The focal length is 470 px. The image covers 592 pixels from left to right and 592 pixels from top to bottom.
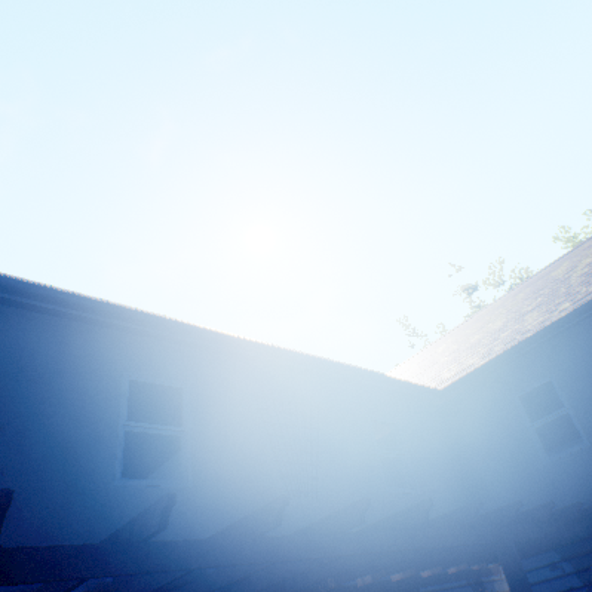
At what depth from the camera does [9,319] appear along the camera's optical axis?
6532mm

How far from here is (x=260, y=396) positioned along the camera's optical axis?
8.31 metres

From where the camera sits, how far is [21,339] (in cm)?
647

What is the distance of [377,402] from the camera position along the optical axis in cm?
1027

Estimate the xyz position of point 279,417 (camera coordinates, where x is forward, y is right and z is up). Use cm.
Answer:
(833, -25, -214)

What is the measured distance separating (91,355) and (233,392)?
7.46 ft

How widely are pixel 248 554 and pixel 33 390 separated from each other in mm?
4199

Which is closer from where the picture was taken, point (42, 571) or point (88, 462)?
point (42, 571)

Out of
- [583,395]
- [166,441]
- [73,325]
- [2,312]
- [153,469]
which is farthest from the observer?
[153,469]

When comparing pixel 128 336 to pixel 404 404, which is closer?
pixel 128 336

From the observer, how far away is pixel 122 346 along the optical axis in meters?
7.29

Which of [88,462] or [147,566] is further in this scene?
[88,462]

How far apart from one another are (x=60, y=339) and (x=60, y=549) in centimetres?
467

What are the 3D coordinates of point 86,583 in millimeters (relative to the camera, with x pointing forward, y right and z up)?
(5325, -2223, -3115)

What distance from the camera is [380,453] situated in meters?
9.45

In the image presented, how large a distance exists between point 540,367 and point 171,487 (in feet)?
26.0

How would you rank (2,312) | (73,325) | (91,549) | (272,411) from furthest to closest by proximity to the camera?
1. (272,411)
2. (73,325)
3. (2,312)
4. (91,549)

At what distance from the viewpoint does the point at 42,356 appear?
21.3 ft

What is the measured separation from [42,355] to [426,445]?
7.84 m

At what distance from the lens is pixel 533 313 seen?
1151cm

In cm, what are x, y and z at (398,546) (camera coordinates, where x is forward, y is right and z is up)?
(400, 90, -217)

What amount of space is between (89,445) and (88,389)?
775 mm

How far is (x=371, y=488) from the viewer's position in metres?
8.67
